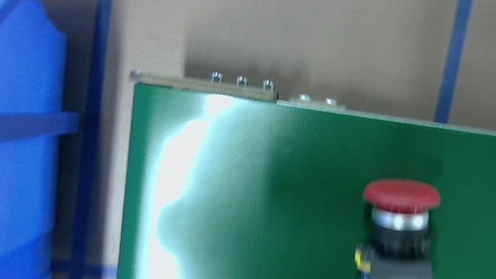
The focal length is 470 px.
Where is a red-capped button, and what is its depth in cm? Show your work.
Location: (403, 196)
Endpoints: (363, 196), (440, 196)
Span in the image = 440 − 363 = 77 px
Real span ≈ 4.2 cm
Distance from the camera = focal length × real span / span in the image = 470 × 4.2 / 77 = 25.6 cm
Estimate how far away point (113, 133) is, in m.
0.326
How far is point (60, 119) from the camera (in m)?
0.295
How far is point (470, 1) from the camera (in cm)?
31.9
